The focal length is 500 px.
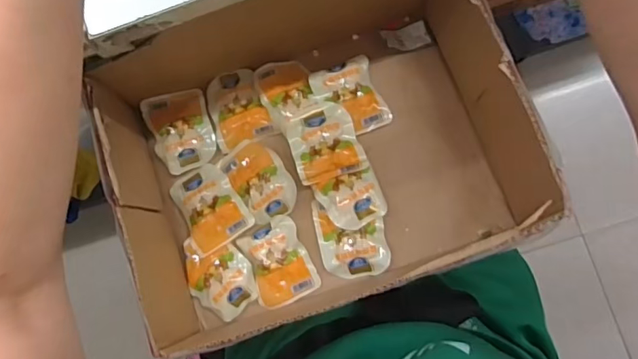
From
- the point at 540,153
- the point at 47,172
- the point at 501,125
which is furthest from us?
the point at 501,125

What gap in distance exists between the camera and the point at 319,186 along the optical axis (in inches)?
21.59

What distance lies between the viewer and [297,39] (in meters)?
0.568

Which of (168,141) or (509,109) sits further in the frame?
(168,141)

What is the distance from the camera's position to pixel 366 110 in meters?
0.567

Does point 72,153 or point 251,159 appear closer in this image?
point 72,153

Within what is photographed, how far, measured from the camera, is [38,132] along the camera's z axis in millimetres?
205

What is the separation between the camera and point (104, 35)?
34.4 centimetres

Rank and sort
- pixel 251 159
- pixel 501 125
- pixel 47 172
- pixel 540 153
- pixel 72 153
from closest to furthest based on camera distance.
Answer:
pixel 47 172
pixel 72 153
pixel 540 153
pixel 501 125
pixel 251 159

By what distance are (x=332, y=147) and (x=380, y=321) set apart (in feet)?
0.610

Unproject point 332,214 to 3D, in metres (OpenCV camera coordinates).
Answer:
(0.014, 0.038, 0.537)

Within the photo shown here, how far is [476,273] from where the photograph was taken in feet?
1.814

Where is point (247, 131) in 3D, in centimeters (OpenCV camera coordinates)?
(-8.4, -5.6, 56.8)

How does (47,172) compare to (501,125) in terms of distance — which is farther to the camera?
(501,125)

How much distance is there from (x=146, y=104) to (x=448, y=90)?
0.353 meters

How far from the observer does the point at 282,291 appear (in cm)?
54.3

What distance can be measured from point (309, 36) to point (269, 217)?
215 millimetres

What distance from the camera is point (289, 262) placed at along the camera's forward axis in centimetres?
54.1

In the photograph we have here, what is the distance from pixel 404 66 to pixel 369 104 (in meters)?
0.065

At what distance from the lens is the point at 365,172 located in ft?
1.805

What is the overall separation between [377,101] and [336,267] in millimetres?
192

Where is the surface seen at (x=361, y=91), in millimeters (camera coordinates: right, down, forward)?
(47, -100, 568)

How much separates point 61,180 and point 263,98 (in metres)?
0.341
